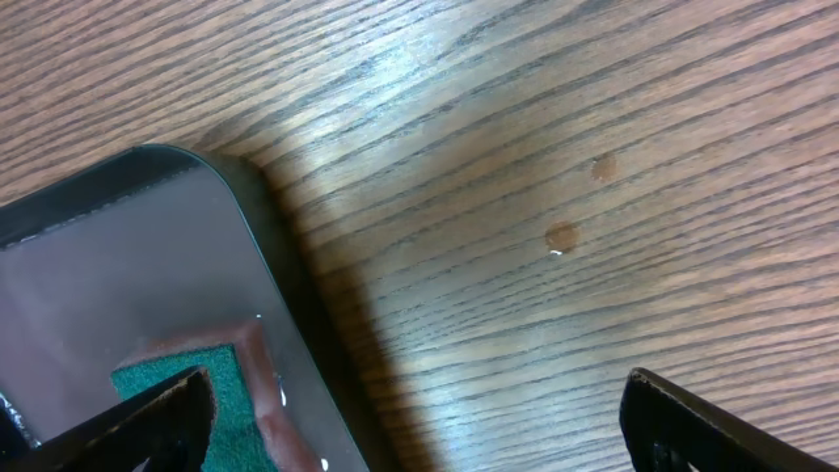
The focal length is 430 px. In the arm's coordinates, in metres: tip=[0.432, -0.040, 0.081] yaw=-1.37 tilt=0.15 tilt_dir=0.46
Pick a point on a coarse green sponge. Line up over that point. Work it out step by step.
Coarse green sponge: pixel (237, 452)
Spot straight below the gripper: (424, 262)
Error right in the image ~ -0.075 m
Error up in the image ~ -0.076 m
Image right, in the arm's axes = (cos(yaw), sin(yaw)) = (cos(-1.37), sin(-1.37)) = (0.199, -0.980)
Image up, in the arm's axes = (-sin(yaw), cos(yaw)) = (0.980, 0.199)
Move = error right * image right + error up * image up = -0.075 * (0.199, -0.980) + (-0.076) * (0.980, 0.199) = (-0.089, 0.058) m
New position = tip + move = (0.432, -0.040) + (-0.089, 0.058) = (0.343, 0.018) m
Distance to move = sqrt((-0.089)**2 + 0.058**2) = 0.106 m
Lined up before the move (within 0.02 m)? 0.106 >= 0.02, so no
